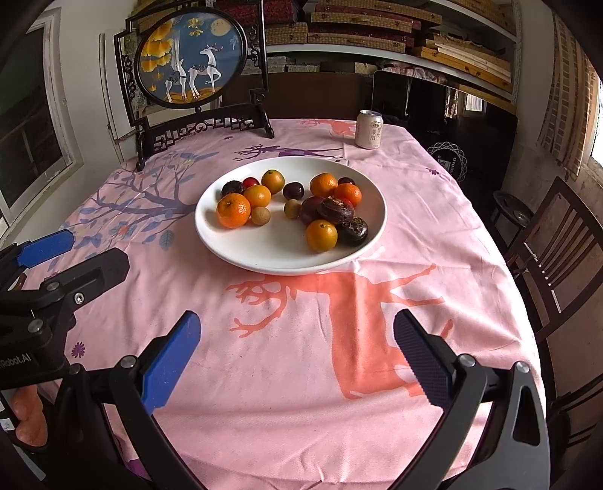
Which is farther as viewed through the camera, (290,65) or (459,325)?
(290,65)

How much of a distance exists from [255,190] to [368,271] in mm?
179

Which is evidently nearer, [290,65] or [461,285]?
[461,285]

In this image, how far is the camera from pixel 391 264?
25.6 centimetres

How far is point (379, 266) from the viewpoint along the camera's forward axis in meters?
0.254

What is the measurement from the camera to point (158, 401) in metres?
0.057

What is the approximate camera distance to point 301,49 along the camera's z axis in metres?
0.901

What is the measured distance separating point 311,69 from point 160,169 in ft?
3.406

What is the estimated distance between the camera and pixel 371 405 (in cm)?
14.4

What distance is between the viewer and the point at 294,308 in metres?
0.223

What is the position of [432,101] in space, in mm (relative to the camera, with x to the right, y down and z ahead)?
(1557, -1675, 1977)

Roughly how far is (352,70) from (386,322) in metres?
1.303

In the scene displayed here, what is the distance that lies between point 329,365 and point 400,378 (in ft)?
0.215

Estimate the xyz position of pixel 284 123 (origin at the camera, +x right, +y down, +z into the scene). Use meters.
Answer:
(-0.042, -0.384, 0.654)

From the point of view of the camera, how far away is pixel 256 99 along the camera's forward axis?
54.1cm

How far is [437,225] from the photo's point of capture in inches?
11.68

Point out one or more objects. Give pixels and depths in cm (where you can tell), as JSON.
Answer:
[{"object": "wooden chair", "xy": [558, 256]}, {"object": "white plate", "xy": [279, 260], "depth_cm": 25.9}, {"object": "drink can", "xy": [369, 129], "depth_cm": 47.0}, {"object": "dark stand", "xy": [192, 64], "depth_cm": 41.2}]

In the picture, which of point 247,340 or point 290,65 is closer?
point 247,340
